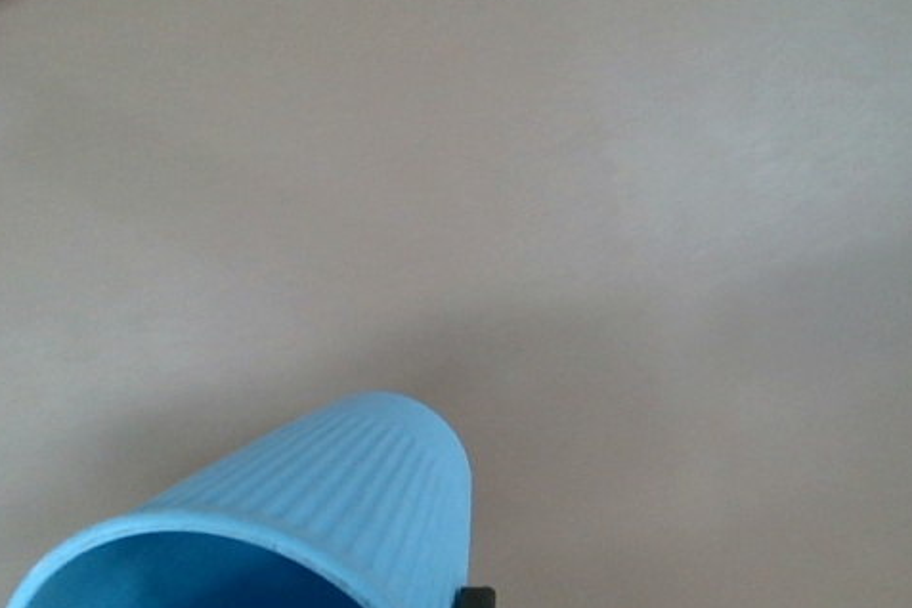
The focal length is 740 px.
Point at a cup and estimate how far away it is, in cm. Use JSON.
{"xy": [310, 553], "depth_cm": 11.6}
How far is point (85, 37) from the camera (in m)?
0.459
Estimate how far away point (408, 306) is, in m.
0.461
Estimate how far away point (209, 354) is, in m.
0.481
